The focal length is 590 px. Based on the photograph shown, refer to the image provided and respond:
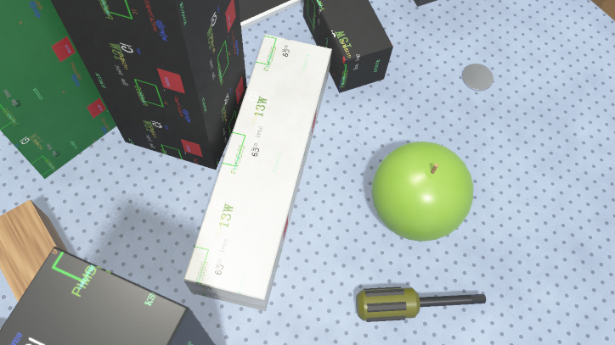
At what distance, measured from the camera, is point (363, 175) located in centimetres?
44.3

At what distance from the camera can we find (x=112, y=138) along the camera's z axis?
0.447 meters

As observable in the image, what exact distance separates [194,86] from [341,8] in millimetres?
164

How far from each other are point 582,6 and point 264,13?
279mm

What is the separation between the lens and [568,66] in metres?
0.492

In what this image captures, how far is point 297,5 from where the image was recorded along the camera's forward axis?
507 millimetres

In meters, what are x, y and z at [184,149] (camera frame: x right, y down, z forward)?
(-0.088, -0.016, 0.422)

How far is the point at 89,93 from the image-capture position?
15.79 inches

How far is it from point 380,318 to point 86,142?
0.811ft

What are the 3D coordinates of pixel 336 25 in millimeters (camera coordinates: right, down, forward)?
(22, -110, 444)

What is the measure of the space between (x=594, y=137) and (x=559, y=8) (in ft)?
0.422

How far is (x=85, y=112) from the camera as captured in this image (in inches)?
16.20

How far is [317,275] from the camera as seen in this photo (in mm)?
409

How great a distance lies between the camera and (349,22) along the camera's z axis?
0.445m

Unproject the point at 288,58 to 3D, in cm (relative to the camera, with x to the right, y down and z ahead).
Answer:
(-1.4, -8.4, 43.8)

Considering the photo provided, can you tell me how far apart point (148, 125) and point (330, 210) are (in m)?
0.141

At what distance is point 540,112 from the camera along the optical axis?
47.2 cm
